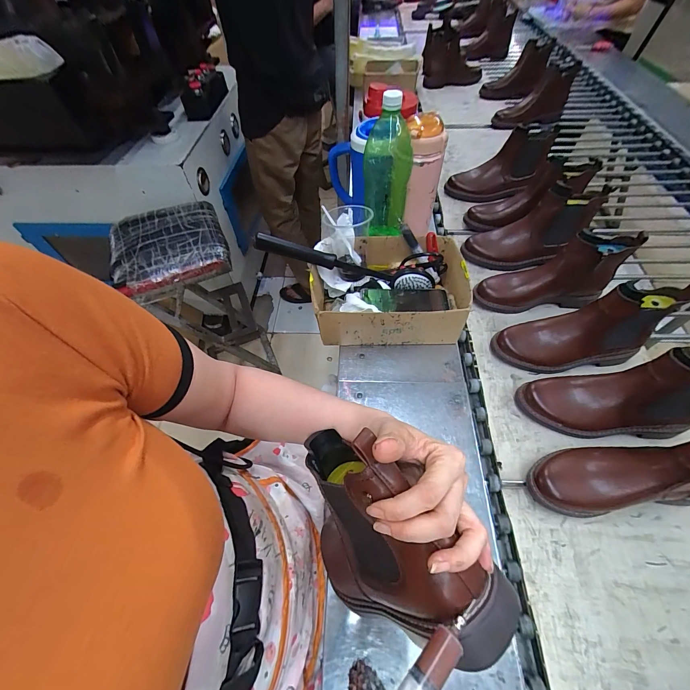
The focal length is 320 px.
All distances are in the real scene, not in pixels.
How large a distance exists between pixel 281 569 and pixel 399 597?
151mm

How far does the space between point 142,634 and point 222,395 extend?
7.94 inches

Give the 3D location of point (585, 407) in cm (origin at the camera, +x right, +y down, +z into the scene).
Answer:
(39.8, 10.4, 52.5)

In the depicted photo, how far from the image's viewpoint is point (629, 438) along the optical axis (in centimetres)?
53.3

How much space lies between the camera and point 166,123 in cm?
99.3

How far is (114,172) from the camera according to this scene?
96.9cm

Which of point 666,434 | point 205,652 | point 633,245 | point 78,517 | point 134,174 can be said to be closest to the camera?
point 78,517

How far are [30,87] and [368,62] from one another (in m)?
1.13

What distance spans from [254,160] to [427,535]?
132.7cm

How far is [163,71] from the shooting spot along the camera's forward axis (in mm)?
969

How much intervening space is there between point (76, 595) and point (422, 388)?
1.645ft

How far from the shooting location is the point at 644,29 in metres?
1.71

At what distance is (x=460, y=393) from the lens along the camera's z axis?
557 mm

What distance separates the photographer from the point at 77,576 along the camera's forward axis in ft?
0.49

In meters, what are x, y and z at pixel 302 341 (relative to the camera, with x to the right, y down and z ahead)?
(-0.204, -0.019, 1.537)

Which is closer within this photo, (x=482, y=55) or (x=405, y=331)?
(x=405, y=331)

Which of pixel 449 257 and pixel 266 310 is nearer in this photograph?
pixel 449 257

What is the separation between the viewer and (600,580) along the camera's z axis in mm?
433

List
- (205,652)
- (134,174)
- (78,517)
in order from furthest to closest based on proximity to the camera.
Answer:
(134,174), (205,652), (78,517)

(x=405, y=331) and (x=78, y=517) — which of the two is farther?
(x=405, y=331)

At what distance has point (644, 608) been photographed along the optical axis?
415 millimetres

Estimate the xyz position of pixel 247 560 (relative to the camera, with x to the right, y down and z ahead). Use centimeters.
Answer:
(-9.5, 21.1, 31.2)

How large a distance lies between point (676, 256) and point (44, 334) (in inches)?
45.74
